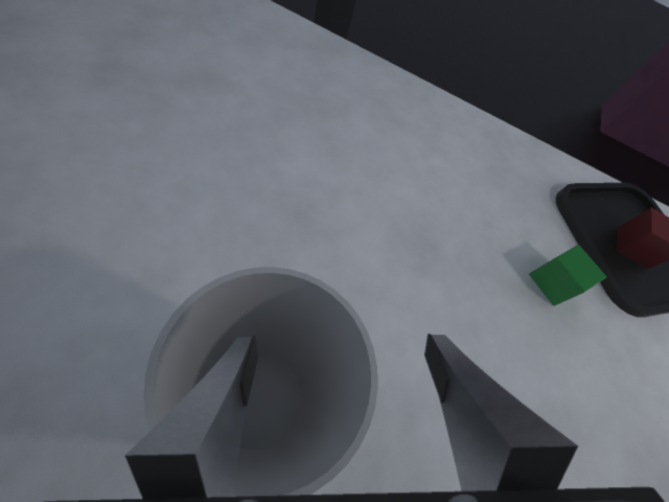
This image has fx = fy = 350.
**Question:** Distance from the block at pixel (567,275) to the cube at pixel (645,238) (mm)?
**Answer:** approx 129 millimetres

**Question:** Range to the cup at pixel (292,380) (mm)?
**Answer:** About 244 millimetres from the camera.

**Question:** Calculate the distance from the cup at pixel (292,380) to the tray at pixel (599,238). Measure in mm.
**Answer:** The distance is about 367 millimetres.

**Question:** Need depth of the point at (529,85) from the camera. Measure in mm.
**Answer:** It's about 2038 millimetres away.

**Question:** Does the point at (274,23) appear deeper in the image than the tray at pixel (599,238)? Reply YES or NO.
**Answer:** YES.

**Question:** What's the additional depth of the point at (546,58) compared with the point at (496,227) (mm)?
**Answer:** It's 1884 millimetres farther away.

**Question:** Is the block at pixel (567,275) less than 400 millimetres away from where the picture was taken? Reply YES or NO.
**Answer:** YES.

